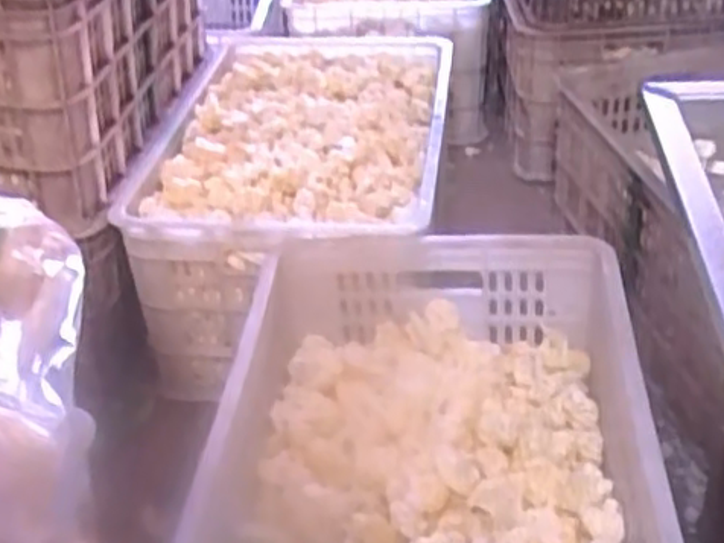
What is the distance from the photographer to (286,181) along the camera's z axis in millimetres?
1095

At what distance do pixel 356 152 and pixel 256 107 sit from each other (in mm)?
192

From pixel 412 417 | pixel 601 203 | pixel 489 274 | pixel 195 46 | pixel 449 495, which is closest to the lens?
pixel 449 495

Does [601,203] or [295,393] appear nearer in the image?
[295,393]

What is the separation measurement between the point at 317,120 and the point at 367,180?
155 mm

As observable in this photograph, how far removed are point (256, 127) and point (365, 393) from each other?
45.6cm

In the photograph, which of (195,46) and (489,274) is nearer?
(489,274)

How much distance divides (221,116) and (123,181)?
0.637ft

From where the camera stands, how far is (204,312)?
1121mm

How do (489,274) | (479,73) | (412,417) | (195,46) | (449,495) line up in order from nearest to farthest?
(449,495), (412,417), (489,274), (195,46), (479,73)

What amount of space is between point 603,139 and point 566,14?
329 millimetres

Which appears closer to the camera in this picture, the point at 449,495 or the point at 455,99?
the point at 449,495

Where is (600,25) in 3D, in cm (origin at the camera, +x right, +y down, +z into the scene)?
(37.0, -38.3, 138.5)

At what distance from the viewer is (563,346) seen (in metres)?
0.995

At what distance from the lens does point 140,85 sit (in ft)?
3.685

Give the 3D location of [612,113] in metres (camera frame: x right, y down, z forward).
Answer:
(0.378, -0.239, 1.353)

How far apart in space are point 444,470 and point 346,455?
0.111 meters

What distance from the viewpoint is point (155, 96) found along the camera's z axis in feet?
4.024

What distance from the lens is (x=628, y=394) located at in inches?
30.82

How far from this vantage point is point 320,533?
0.815 metres

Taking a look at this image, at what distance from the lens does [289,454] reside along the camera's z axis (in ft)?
2.864

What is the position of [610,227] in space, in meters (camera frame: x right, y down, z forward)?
(0.327, -0.059, 1.189)

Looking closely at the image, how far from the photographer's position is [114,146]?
1.084 meters
